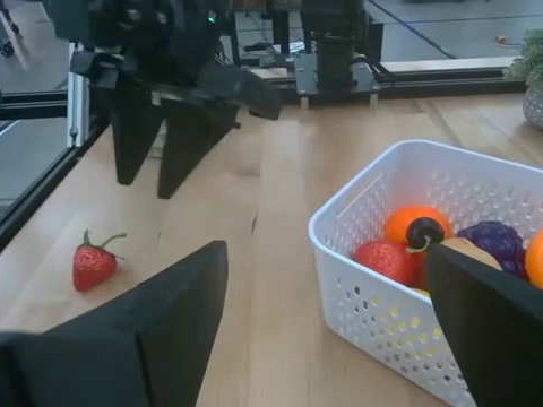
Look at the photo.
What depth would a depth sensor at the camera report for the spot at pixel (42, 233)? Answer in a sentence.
In camera coordinates, the spot at pixel (42, 233) has a depth of 37.1 centimeters.
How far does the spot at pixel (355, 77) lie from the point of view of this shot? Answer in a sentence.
The spot at pixel (355, 77) has a depth from the camera of 58.0 centimeters.
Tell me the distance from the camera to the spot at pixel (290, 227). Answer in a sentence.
Relative to the camera, the spot at pixel (290, 227) sits at a depth of 34.5 centimeters.
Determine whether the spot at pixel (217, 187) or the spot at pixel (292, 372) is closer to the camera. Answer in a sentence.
The nearer to the camera, of the spot at pixel (217, 187) and the spot at pixel (292, 372), is the spot at pixel (292, 372).
